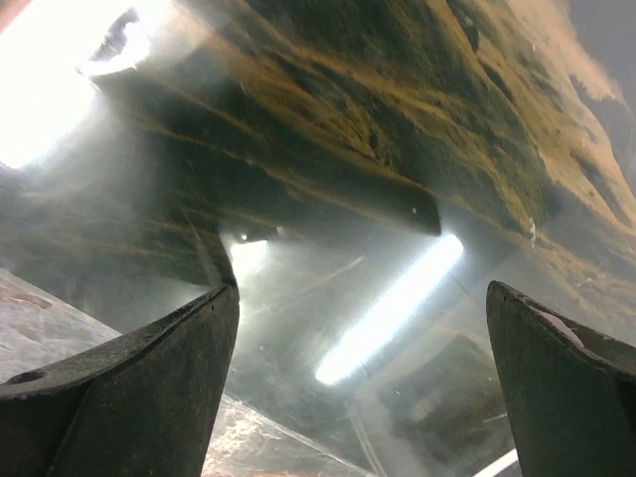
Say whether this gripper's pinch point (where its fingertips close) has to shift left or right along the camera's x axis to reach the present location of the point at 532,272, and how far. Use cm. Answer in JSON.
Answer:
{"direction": "right", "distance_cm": 7.8}

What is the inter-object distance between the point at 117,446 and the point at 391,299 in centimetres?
11.4

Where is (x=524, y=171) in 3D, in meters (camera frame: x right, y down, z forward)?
(0.077, -0.025, 0.152)

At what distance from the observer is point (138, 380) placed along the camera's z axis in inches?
3.47

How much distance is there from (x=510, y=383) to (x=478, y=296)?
6.4cm

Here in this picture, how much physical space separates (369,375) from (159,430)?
0.375 feet

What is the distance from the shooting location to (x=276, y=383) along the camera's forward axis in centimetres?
18.7

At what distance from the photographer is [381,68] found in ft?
0.420

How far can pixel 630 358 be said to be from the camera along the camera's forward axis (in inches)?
3.03

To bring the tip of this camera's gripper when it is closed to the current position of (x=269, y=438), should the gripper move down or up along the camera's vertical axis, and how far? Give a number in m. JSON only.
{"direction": "down", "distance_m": 0.075}

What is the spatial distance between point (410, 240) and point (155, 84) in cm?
9.8

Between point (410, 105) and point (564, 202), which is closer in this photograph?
point (410, 105)

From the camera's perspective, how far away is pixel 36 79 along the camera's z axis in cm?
12.0

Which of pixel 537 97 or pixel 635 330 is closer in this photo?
pixel 537 97

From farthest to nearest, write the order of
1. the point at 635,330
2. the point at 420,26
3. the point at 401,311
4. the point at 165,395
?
the point at 635,330 → the point at 401,311 → the point at 420,26 → the point at 165,395

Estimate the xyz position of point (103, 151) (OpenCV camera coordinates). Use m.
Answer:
(-0.061, -0.025, 0.131)

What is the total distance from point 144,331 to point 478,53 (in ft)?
0.403

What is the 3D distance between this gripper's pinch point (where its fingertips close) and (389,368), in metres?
0.062

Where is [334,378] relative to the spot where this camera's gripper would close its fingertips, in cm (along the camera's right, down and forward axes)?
(-0.7, 4.3, 4.2)

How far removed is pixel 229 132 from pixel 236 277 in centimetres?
5.2

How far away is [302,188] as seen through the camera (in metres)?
0.144

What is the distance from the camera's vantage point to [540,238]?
169 millimetres

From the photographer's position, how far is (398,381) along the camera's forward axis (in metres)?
0.198

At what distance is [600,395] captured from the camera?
0.233ft

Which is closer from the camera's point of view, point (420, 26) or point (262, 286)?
point (420, 26)

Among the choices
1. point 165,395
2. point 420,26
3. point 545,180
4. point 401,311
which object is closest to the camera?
point 165,395

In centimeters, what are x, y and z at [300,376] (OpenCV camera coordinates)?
(-0.7, 5.9, 18.7)
